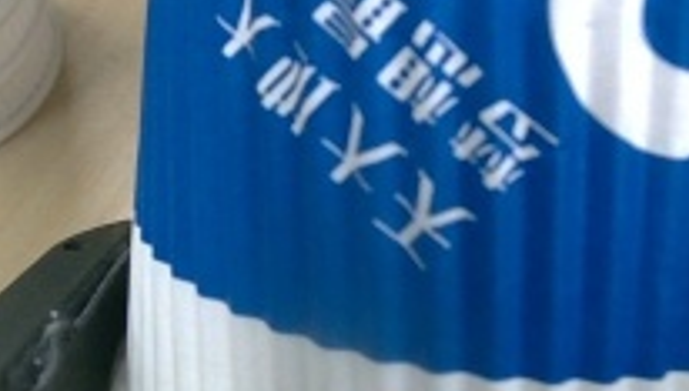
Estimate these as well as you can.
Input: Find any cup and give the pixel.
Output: (486,148)
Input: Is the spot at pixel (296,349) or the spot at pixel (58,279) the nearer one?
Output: spot at pixel (296,349)
